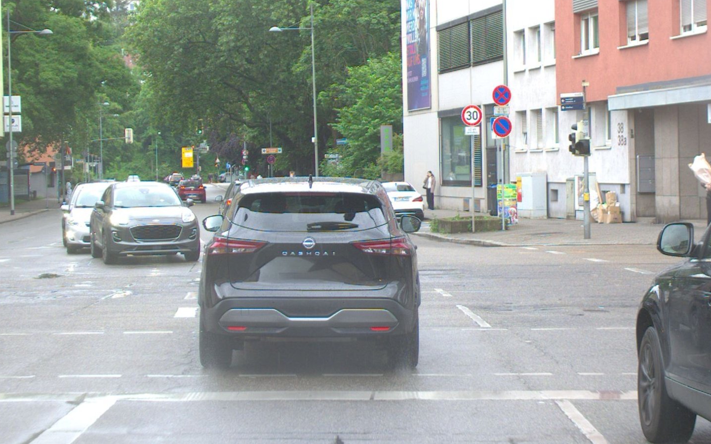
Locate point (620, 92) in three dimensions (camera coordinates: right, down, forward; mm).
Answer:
(7658, -3732, 48812)

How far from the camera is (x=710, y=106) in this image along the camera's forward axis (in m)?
44.7

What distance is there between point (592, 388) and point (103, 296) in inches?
455

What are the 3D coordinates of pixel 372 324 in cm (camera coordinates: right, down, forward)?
(13, 78, 1299)

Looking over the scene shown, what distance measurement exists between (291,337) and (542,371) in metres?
2.50

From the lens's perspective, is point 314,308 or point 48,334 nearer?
point 314,308

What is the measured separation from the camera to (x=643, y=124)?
48.1 metres

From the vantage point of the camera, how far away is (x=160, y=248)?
104ft

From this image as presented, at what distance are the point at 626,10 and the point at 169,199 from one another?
63.2 feet

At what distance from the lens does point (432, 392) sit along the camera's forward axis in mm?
12986

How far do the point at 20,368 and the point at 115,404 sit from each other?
2.44 meters

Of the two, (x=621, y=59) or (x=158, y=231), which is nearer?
(x=158, y=231)

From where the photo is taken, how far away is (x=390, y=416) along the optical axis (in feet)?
38.6

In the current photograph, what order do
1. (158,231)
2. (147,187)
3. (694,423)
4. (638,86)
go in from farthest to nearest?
(638,86) > (147,187) > (158,231) > (694,423)

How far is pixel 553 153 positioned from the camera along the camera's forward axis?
2214 inches

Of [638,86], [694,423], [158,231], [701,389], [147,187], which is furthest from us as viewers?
[638,86]

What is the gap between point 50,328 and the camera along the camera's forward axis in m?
18.2

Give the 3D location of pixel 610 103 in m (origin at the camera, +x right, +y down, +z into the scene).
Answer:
(7.64, -3.53, 50.74)

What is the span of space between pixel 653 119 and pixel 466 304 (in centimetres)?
2735

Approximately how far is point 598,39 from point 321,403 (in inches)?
1593

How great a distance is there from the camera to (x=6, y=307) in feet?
71.6

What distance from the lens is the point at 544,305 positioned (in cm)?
2104

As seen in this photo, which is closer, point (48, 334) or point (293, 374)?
point (293, 374)
